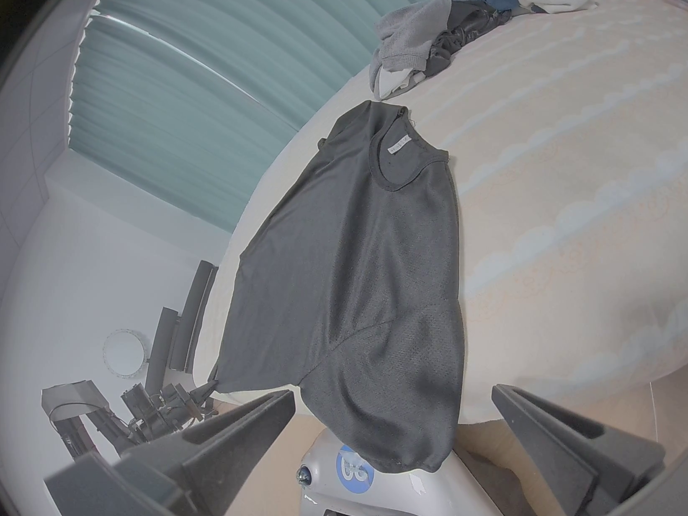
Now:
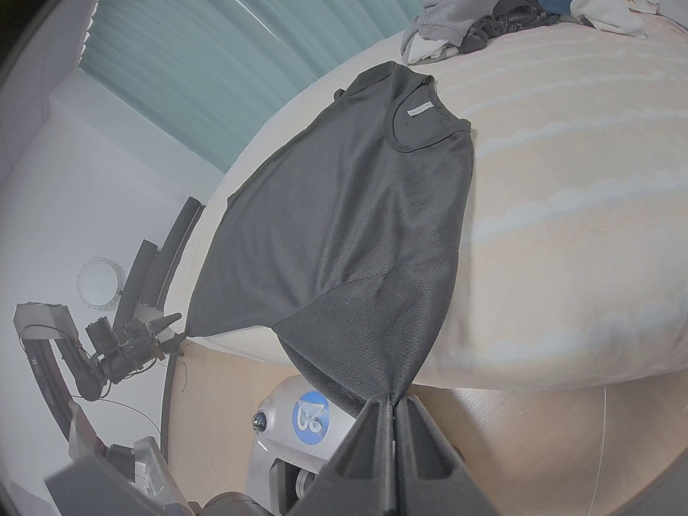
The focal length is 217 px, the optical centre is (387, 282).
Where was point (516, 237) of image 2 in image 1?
[531, 270]
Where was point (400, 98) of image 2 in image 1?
[379, 134]
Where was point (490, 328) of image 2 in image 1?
[521, 371]
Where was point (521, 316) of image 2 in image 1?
[550, 354]
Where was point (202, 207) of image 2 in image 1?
[215, 268]
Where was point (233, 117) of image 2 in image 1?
[228, 178]
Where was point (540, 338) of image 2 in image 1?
[573, 371]
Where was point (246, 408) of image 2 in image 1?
[290, 464]
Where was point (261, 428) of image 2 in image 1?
[307, 482]
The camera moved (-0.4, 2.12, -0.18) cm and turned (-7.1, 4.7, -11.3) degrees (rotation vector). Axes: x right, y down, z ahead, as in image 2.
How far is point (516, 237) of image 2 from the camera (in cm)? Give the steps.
In image 1: (531, 270)
Lens distortion: too large to triangulate
Depth ≈ 11.5 cm
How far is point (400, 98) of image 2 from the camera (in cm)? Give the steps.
In image 1: (379, 134)
Lens distortion: too large to triangulate
Depth ≈ 23.4 cm
